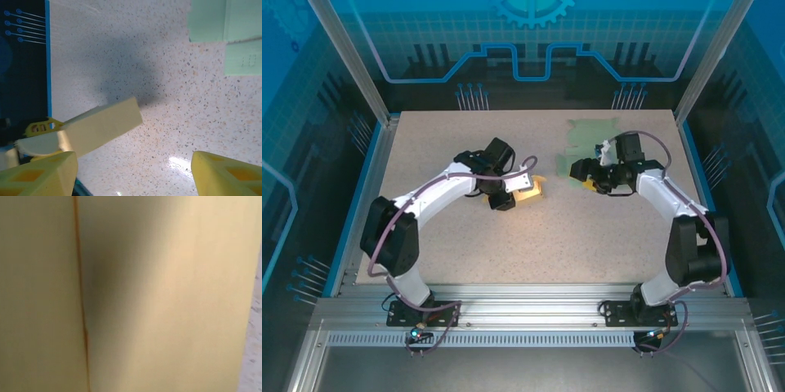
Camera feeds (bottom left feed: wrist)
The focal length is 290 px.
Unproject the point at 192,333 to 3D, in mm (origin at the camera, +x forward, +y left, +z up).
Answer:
(64, -14, -9)

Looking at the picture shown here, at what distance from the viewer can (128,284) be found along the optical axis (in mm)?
61

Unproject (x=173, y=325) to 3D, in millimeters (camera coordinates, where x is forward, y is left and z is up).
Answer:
(63, -9, -7)

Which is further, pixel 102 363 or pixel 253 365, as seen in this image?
pixel 253 365

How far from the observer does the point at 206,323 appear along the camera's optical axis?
0.208ft

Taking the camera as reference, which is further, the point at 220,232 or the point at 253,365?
the point at 253,365

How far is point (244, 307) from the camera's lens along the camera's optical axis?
6.4 centimetres

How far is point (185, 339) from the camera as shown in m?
0.06

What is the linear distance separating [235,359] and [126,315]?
2.8cm

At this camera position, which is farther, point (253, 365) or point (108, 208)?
point (253, 365)

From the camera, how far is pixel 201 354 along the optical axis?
0.07 metres

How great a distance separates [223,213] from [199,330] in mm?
25

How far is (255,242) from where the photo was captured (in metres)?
0.06

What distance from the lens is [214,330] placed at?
64 mm

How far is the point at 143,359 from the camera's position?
65 millimetres

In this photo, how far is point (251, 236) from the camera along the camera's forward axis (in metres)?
0.06

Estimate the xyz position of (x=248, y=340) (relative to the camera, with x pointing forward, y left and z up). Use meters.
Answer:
(0.181, -0.075, -0.030)

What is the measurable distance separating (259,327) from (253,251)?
13.5cm

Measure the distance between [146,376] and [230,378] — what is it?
2.1 centimetres

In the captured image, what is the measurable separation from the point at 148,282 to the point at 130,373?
0.02m
